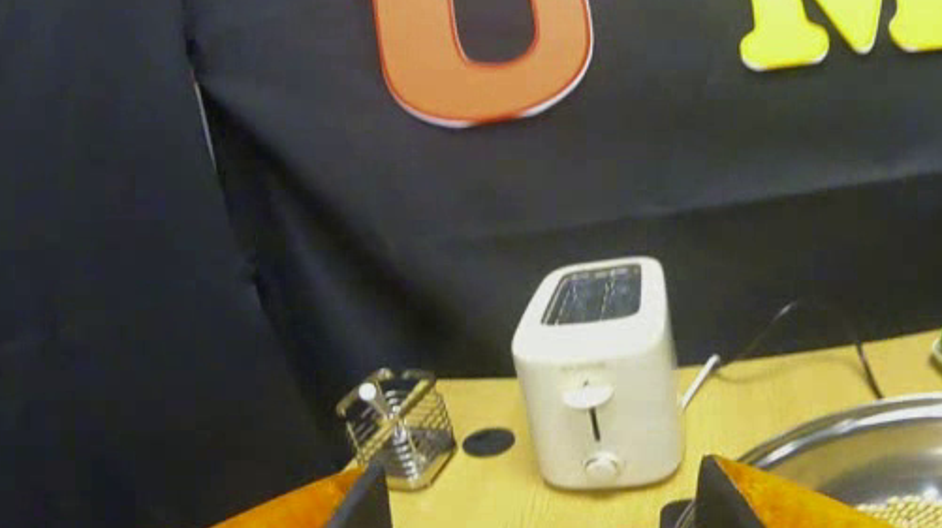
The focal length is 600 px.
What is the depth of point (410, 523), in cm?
42.5
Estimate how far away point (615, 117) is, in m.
0.69
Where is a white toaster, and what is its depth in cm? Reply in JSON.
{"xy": [595, 333], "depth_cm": 43.7}
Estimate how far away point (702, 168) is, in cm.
68.8
